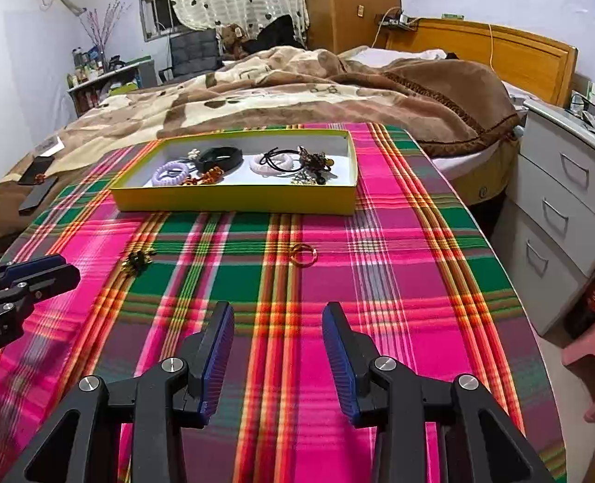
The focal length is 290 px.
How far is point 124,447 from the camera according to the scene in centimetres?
11.2

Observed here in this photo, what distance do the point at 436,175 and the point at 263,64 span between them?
4.164 ft

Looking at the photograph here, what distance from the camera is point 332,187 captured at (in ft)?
0.829

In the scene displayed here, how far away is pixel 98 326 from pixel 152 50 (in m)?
2.857

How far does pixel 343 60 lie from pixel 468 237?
56.90 inches

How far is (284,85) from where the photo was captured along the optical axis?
3.289 feet

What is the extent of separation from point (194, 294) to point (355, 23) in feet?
7.023

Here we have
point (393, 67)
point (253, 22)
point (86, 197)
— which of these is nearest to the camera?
point (86, 197)

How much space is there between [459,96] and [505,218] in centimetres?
40.5

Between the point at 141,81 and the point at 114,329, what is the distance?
251.0cm

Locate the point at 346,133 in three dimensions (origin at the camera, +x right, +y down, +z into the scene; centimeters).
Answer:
(6.8, -14.5, 36.3)

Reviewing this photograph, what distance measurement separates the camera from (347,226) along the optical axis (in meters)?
0.259

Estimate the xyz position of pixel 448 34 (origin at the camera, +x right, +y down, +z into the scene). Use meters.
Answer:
(0.862, -1.127, 1.091)

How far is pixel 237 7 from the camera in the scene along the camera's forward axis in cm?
190.0

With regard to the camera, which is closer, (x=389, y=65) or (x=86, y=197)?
(x=86, y=197)

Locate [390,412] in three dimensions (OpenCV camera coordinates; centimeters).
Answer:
(2.4, 4.3, 6.0)

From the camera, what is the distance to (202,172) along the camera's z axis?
1.126 feet

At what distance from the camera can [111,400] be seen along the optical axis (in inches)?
2.36

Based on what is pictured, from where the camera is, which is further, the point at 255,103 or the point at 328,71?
the point at 328,71

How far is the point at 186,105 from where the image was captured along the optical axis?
83.5cm

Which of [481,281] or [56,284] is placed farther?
[481,281]

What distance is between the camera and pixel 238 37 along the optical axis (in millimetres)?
1982

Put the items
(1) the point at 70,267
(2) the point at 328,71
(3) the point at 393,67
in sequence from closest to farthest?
(1) the point at 70,267 → (3) the point at 393,67 → (2) the point at 328,71
